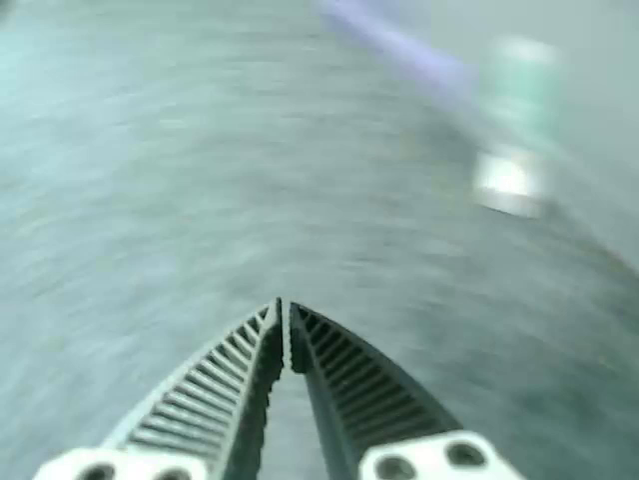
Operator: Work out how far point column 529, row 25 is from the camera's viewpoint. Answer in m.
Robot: The camera is 0.23 metres from point column 529, row 25.
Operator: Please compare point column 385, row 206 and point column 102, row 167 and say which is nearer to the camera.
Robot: Point column 385, row 206.
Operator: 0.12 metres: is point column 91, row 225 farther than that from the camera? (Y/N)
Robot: Y.
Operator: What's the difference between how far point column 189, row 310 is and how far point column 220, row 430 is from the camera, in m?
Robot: Something like 0.14 metres.
